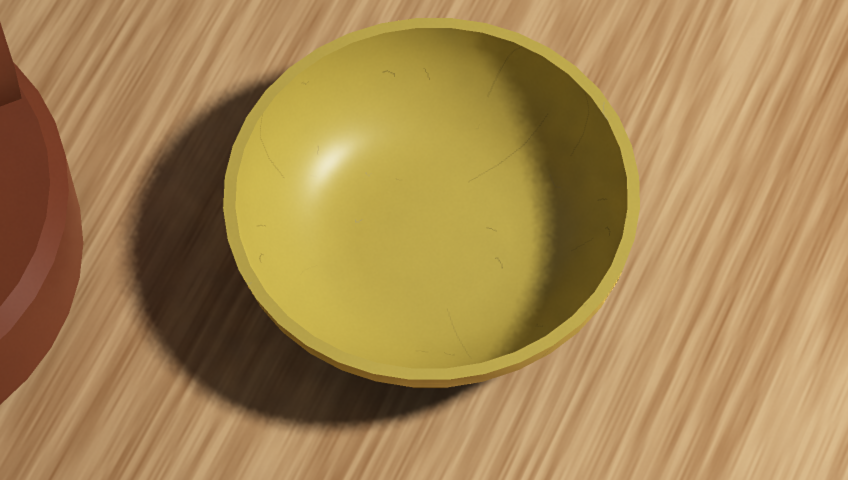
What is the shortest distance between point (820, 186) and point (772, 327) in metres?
0.043

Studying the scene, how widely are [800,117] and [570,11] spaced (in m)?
0.068

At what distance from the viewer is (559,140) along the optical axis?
27.30 inches

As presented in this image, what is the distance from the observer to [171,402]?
2.211ft

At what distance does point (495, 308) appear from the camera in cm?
68.0

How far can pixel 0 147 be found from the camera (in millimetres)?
669

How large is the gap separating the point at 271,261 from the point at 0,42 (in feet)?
0.431

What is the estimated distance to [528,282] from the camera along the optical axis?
2.241ft

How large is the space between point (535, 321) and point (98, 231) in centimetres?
11.6

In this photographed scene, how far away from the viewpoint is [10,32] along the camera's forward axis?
72.7 cm

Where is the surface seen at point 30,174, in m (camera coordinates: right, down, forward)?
(-0.096, -0.016, 0.665)

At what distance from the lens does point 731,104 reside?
2.334ft

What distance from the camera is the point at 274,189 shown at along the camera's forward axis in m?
0.687

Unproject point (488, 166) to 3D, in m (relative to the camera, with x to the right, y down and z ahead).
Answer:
(0.017, -0.019, 0.699)

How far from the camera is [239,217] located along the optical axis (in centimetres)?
67.0

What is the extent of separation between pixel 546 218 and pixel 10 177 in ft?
0.442

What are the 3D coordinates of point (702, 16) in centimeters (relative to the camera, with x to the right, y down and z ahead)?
(7.4, -5.9, 72.5)

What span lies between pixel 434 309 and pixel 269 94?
6.8cm
